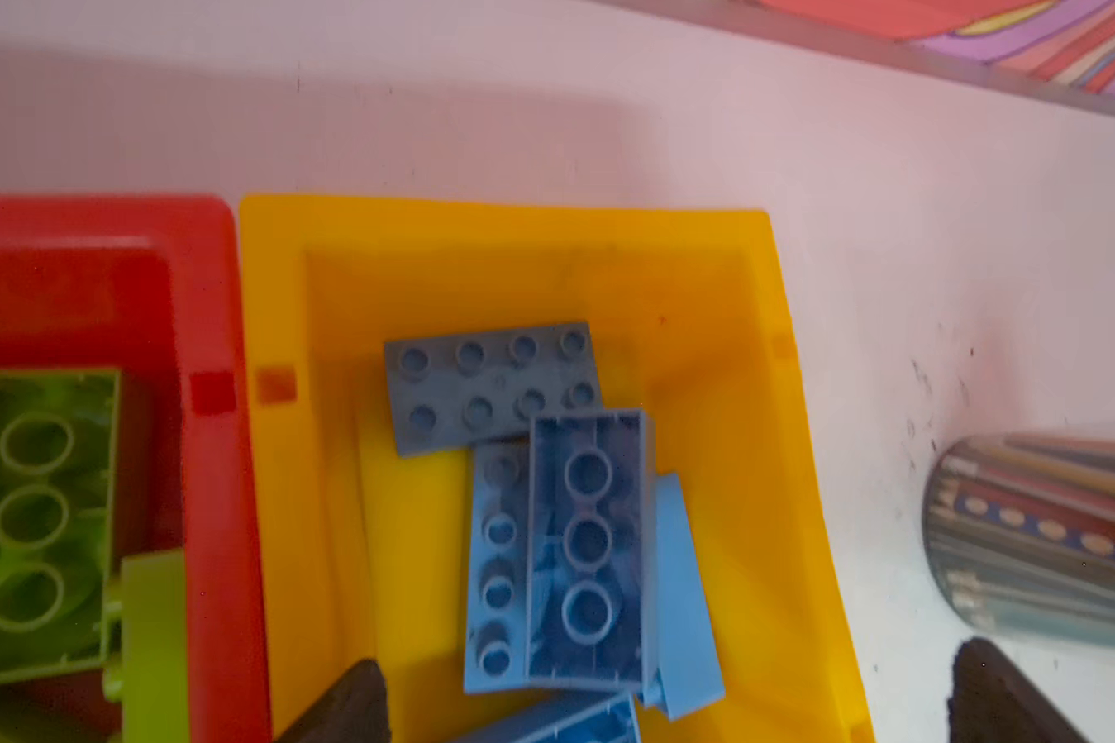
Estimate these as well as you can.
If the photo were cut along a vertical line running between the lime green lego at (35, 433) and the blue brick at (470, 388), which piece would hold the lime green lego at (35, 433), the left or right one? -> left
Does a tool sliding straight from the blue brick at (470, 388) to the lime green lego at (35, 433) move toward the image's left edge? -> yes
Cropping away the half of the image with the part of the red container at (84, 288), which half would be kept, right or left? -> right
